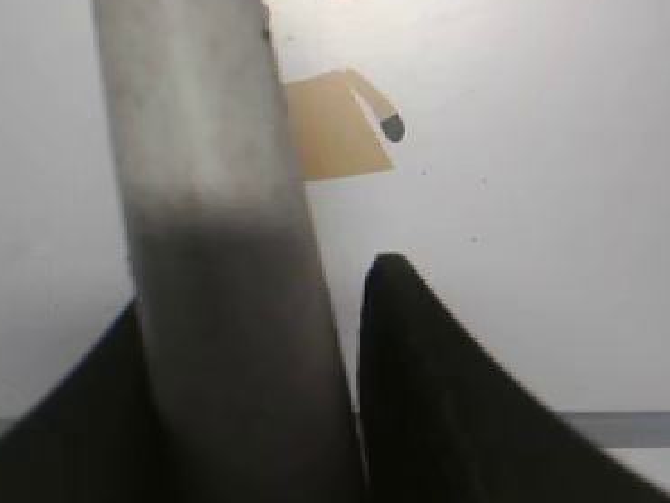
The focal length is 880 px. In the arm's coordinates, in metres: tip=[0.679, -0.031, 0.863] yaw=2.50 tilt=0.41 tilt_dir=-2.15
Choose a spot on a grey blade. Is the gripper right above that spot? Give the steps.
Grey blade: pixel (197, 140)
Going straight down, the gripper lands at: (283, 326)
Offset right in the picture ≈ -0.008 m
Offset up in the picture ≈ 0.025 m
Picture right, in the arm's axes = (cos(yaw), sin(yaw)) = (cos(2.50), sin(2.50)) = (-0.801, 0.598)
Picture up, in the arm's axes = (-sin(yaw), cos(yaw)) = (-0.598, -0.801)
Move = offset right × picture right + offset up × picture up = -0.008 × (-0.801, 0.598) + 0.025 × (-0.598, -0.801) = (-0.009, -0.025) m
Goal = tip + move = (0.679, -0.031) + (-0.009, -0.025) = (0.670, -0.056) m
Distance to move = √((-0.009)² + (-0.025)²) = 0.027 m
Lined up (within 0.02 m)? 0.027 ≥ 0.02, so no
